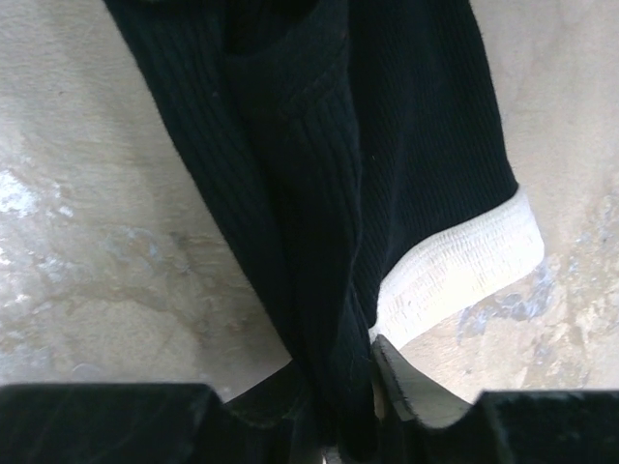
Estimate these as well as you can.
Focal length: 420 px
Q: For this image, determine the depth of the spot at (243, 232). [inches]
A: 4.2 in.
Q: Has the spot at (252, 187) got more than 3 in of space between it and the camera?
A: Yes.
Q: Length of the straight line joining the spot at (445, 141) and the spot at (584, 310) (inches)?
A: 5.5 in.
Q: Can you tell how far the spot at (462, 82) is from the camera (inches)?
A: 5.6 in.
